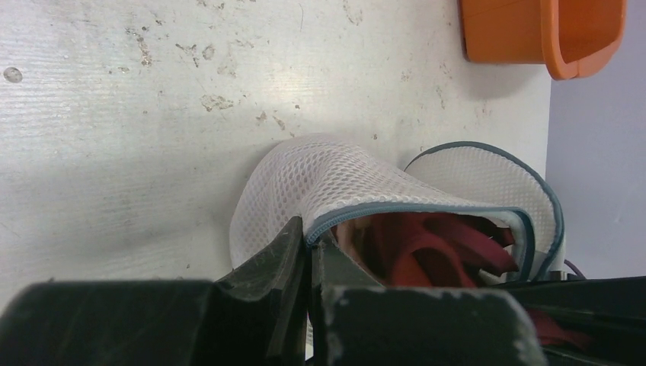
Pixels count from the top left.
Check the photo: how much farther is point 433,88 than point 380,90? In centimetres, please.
It's 5.4 cm deeper.
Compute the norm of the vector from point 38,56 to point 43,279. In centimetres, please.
Looks like 11.4 cm.
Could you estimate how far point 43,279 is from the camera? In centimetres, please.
Maybe 17.2 cm.
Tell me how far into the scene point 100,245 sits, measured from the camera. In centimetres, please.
The camera is 18.7 cm from point 100,245.
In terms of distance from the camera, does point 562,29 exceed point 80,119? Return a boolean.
True
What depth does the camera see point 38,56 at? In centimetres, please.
Roughly 16.2 cm.
